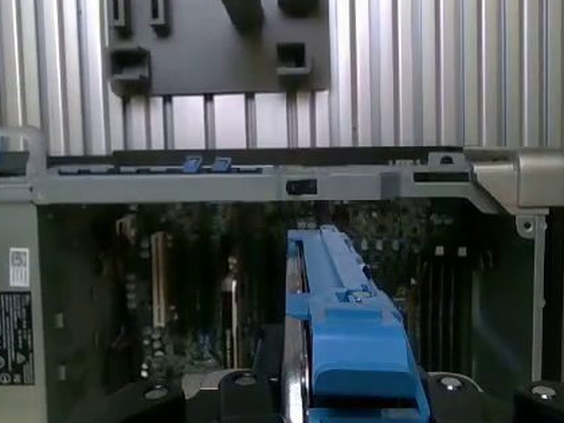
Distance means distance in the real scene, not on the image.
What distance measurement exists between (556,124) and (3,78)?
53.1 cm

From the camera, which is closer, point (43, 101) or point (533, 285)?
point (533, 285)

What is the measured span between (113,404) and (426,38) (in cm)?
46.7

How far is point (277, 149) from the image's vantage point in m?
0.483

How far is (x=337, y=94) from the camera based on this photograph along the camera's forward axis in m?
0.492

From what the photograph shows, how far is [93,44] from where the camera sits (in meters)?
0.491

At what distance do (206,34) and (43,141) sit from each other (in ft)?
0.609

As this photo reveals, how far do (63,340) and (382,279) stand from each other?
274 millimetres

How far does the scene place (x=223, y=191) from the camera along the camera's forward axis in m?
0.334

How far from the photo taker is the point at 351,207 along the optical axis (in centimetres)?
48.2

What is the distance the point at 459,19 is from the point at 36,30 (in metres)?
0.401

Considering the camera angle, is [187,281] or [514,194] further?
[187,281]

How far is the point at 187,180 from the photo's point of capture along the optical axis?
13.14 inches

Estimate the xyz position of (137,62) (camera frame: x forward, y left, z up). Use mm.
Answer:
(474, 132, 136)

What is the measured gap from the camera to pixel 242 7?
1.319ft

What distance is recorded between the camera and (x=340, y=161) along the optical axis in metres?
0.479

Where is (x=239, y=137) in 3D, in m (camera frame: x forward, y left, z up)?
(0.499, 0.040, 0.071)

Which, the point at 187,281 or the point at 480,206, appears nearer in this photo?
the point at 480,206

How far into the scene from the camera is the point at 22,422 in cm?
36.2

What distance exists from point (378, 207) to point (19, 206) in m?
0.294

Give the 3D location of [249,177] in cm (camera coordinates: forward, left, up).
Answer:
(33.3, 2.1, 2.2)
